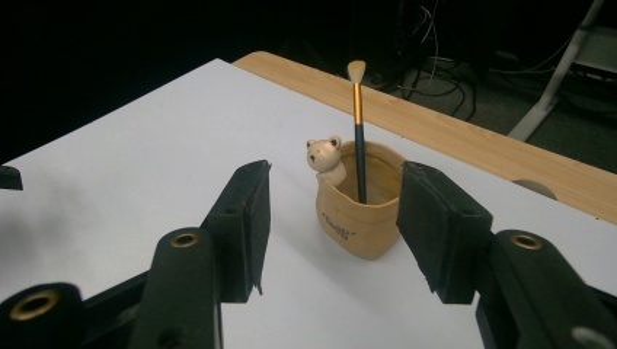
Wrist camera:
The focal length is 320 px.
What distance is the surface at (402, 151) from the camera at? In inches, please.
About 14.9 inches from the camera.
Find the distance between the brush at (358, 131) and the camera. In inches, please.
I'd estimate 10.6 inches.
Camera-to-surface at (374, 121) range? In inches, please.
The depth is 17.9 inches.
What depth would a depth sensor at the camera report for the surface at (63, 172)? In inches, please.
It's about 16.3 inches away.
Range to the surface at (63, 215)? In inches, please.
Depth: 14.2 inches.
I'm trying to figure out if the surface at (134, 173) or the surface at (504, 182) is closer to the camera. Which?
The surface at (504, 182) is closer.
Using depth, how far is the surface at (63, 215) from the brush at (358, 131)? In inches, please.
Best guess: 13.7 inches.
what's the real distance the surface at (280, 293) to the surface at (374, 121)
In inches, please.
Looks like 11.1 inches.
